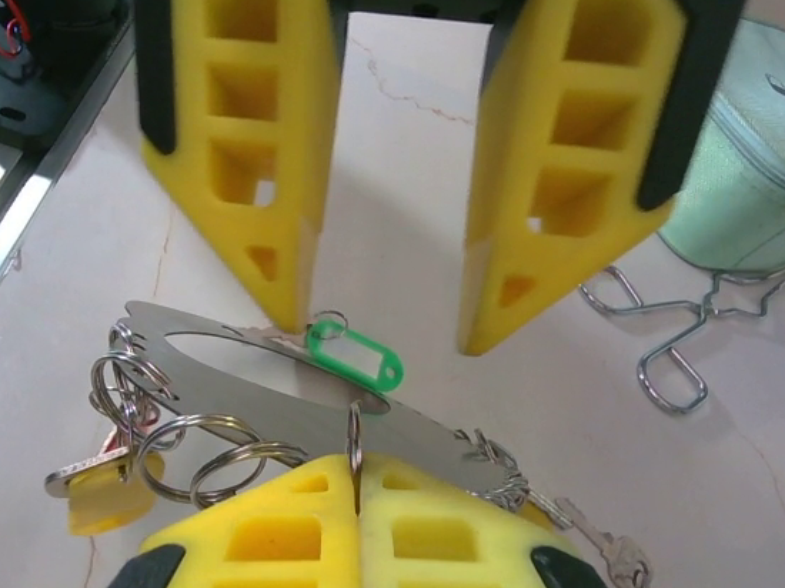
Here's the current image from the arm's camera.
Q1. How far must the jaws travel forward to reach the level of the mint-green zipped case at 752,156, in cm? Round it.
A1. Roughly 29 centimeters ahead of the tips.

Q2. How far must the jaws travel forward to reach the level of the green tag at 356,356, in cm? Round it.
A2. Roughly 15 centimeters ahead of the tips.

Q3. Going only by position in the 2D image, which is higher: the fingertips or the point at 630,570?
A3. The fingertips are higher in the 2D image.

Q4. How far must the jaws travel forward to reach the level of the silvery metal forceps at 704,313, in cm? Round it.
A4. Roughly 27 centimeters ahead of the tips.

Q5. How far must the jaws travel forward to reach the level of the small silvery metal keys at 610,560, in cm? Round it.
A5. Roughly 10 centimeters ahead of the tips.

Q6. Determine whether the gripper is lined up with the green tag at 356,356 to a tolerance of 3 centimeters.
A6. nope

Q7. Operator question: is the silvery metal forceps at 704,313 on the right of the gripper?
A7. yep

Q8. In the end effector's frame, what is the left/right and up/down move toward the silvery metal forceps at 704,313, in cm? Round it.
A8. Aligning the claw with the silvery metal forceps at 704,313 in the tool frame takes 24 centimeters to the right and 12 centimeters down.

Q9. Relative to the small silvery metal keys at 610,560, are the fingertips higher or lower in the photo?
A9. In the photo, the fingertips appear higher than the small silvery metal keys at 610,560.

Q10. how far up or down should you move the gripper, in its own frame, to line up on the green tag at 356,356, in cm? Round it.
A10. In gripper coordinates, the vertical correction needed to align with the green tag at 356,356 is 7 centimeters down.

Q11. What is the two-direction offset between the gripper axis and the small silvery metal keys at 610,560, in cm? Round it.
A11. Move the gripper 11 centimeters to the right and 15 centimeters down.

